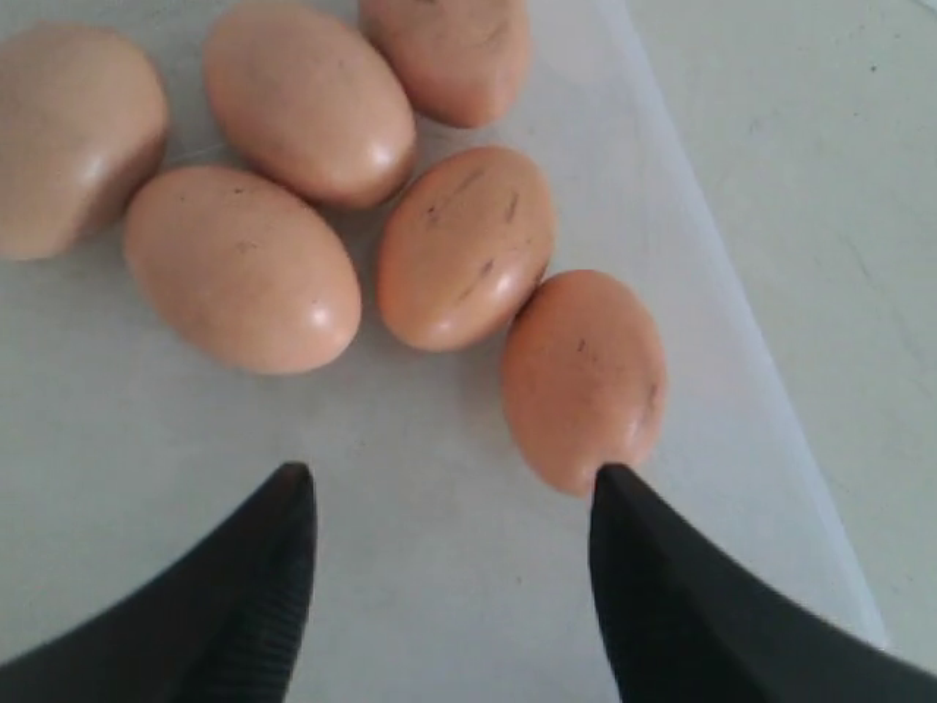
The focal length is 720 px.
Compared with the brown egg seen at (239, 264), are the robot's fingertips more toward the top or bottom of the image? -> The robot's fingertips are nearer the bottom of the image than the brown egg seen at (239, 264).
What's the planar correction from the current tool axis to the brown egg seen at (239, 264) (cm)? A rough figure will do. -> To line the gripper up with the brown egg seen at (239, 264) in its own frame, it should move 5 cm to the left and 3 cm up.
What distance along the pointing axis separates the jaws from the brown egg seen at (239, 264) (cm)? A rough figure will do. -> About 5 cm along the axis.
